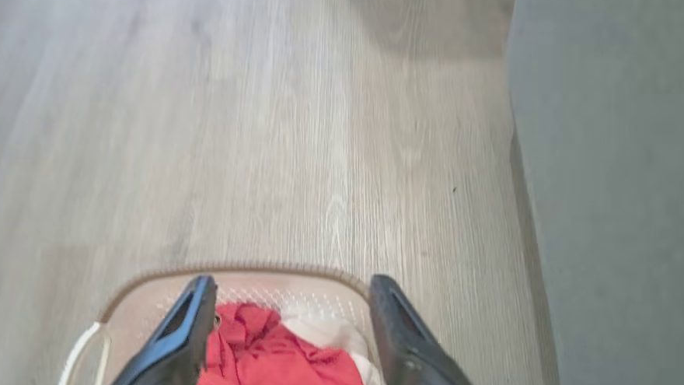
The distance between the camera and the spot at (480, 199) comes out to 51 cm.
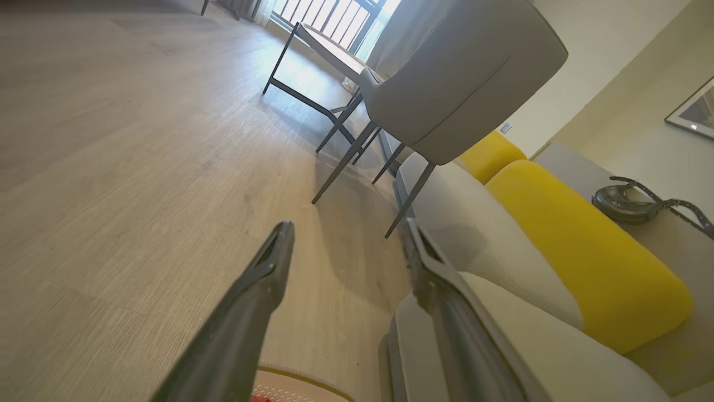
The distance between the camera and the grey chair located at (462, 72) comes out to 84 cm.
